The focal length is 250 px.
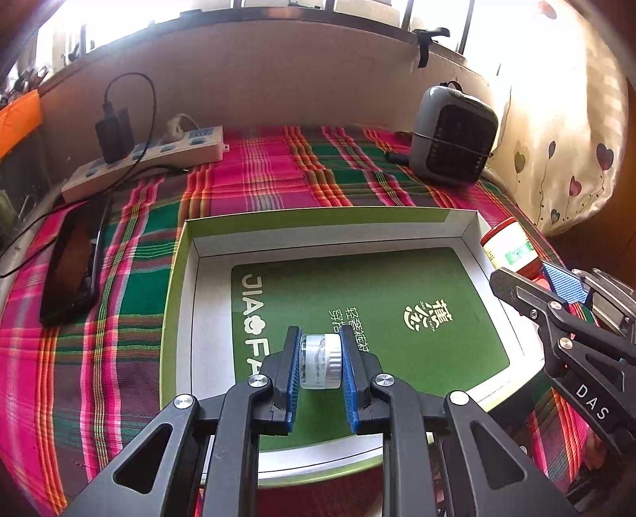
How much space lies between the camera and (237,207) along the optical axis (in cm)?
20.2

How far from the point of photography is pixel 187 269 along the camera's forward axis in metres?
0.135

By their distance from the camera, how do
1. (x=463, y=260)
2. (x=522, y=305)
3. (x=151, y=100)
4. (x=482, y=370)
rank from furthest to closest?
(x=151, y=100) > (x=463, y=260) > (x=482, y=370) > (x=522, y=305)

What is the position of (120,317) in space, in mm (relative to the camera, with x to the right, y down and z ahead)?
(-133, 32, 124)

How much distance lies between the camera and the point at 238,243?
6.37 inches

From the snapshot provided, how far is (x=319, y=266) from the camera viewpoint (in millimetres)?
171

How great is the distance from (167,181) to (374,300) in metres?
0.247

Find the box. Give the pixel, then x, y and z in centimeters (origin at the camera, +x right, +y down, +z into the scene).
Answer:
(181, 254), at (-8.0, -0.9, 12.8)

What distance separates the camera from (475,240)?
0.637 ft

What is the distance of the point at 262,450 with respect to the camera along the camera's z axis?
0.307 feet

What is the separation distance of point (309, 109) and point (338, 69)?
87 millimetres

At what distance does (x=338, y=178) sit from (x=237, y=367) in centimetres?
21.5

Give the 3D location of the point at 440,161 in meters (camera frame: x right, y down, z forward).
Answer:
(0.156, -0.138, 0.260)

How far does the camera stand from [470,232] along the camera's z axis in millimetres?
200

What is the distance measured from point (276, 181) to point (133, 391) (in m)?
0.224

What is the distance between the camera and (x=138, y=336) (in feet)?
0.393

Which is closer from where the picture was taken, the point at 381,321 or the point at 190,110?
the point at 381,321

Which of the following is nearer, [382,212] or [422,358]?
[422,358]

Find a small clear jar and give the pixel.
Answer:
[321,361]
